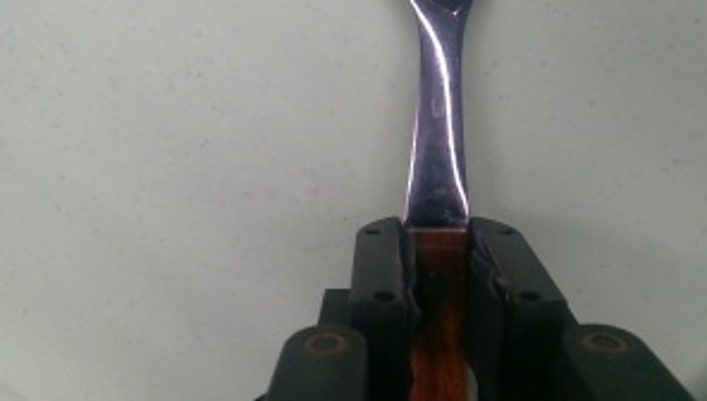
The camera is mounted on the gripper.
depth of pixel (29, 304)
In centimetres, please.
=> About 14.0 centimeters
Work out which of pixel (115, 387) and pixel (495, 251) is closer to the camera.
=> Pixel (495, 251)
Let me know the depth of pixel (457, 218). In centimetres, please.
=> About 9.2 centimeters
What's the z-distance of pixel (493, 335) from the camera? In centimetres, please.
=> About 7.5 centimeters
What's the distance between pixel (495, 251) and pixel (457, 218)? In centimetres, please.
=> About 1.2 centimeters
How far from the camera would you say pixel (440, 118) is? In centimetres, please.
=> About 9.7 centimeters
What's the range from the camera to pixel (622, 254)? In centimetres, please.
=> About 10.7 centimeters
